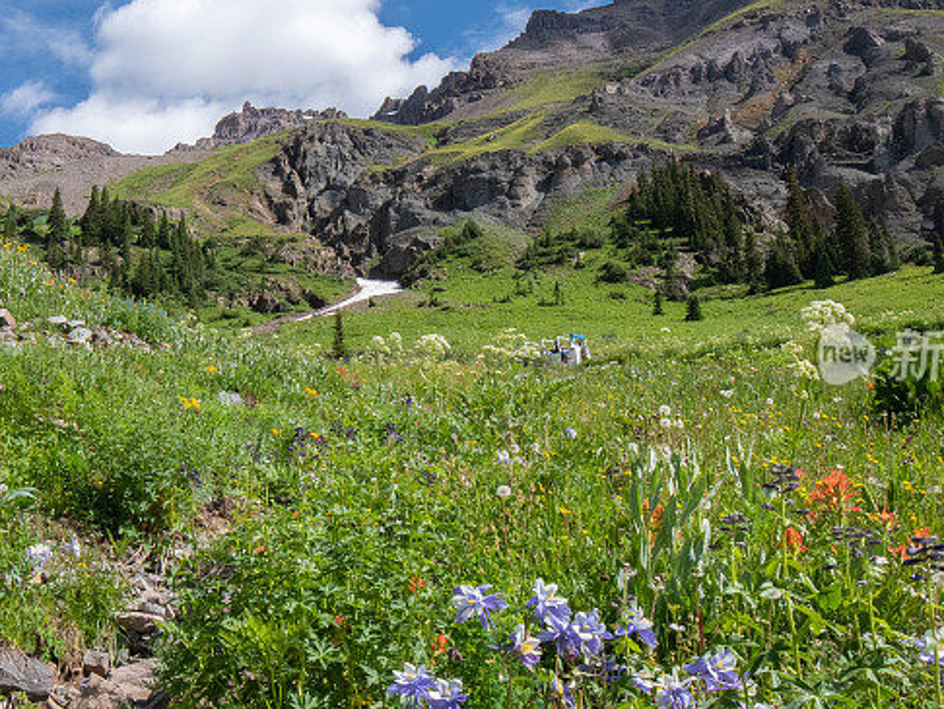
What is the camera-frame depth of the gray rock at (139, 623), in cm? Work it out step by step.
Opposite edges: (114, 617), (163, 623)
Real size across the line of sight ≈ 29.2 cm
Size in pixels = √((163 − 114)² + (623 − 617)²) = 49 px
Focal length ≈ 710 px
Distance = focal length × real size / size in pixels = 710 × 29.2 / 49 = 423.1 cm
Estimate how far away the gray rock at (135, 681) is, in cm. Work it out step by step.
Opposite edges: (107, 679), (157, 679)
Real size across the line of sight ≈ 25.6 cm
Size in pixels = 157 − 107 = 50 px
Distance = focal length × real size / size in pixels = 710 × 25.6 / 50 = 363.5 cm
